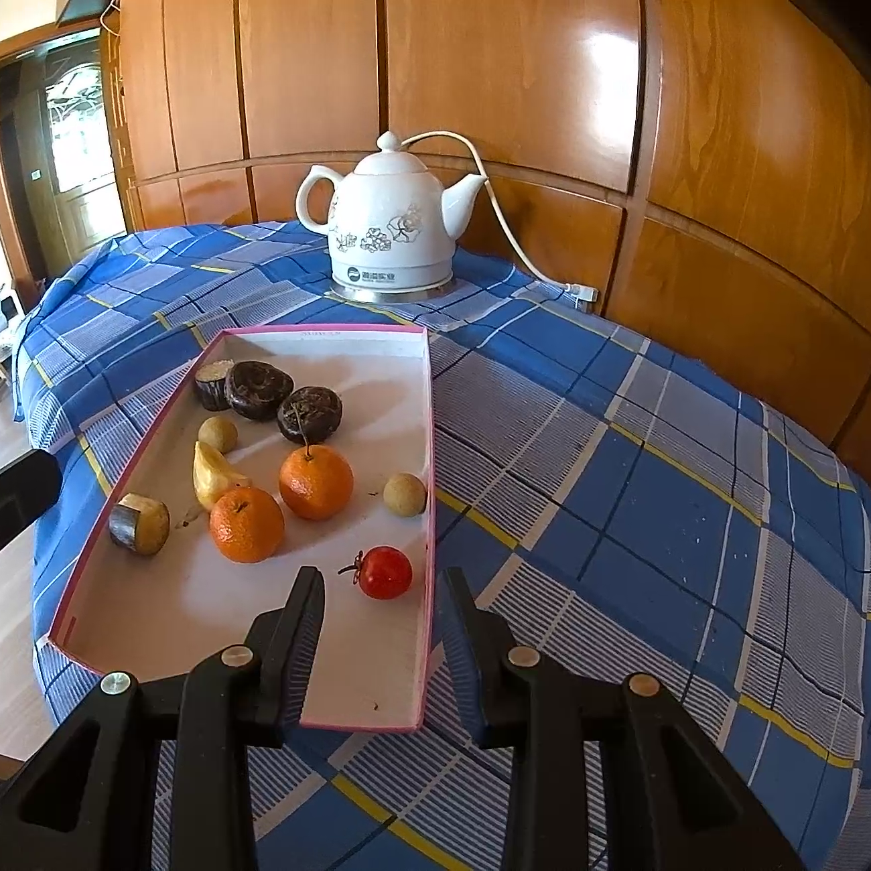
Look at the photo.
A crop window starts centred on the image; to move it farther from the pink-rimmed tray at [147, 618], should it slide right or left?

right

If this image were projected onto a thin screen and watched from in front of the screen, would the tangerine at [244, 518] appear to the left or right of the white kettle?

left

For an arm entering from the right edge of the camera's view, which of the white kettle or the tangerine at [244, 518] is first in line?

the white kettle

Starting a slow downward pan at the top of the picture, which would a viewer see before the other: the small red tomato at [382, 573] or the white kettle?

the white kettle

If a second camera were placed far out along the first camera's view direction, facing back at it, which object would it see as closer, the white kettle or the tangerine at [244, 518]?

the white kettle

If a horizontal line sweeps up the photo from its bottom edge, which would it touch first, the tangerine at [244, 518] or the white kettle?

the tangerine

